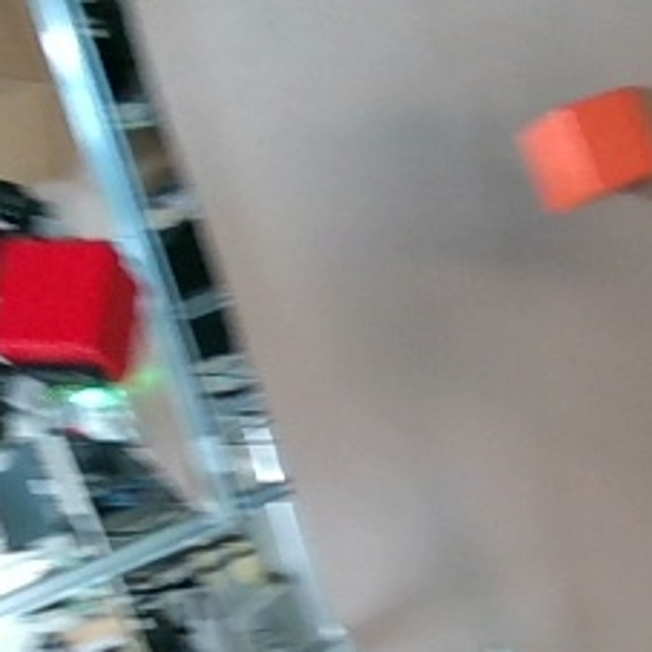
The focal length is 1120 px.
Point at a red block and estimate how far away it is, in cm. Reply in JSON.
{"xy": [595, 147], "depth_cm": 60.5}
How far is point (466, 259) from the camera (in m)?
0.865
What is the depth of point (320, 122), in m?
1.016
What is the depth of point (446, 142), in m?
0.821
